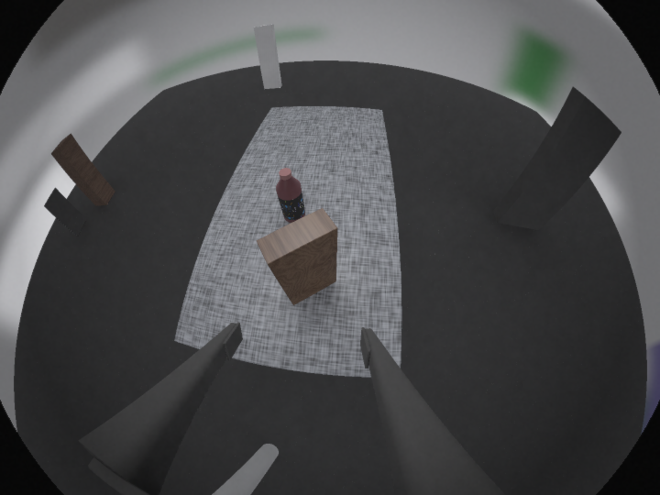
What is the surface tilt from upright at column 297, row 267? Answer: 0°.
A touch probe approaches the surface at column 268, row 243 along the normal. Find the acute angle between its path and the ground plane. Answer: 90°.
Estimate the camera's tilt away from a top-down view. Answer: 29°.
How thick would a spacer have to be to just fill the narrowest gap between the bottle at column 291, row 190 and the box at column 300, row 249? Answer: 16.3 cm.
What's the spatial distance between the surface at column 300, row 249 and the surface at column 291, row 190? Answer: 25.1 cm.
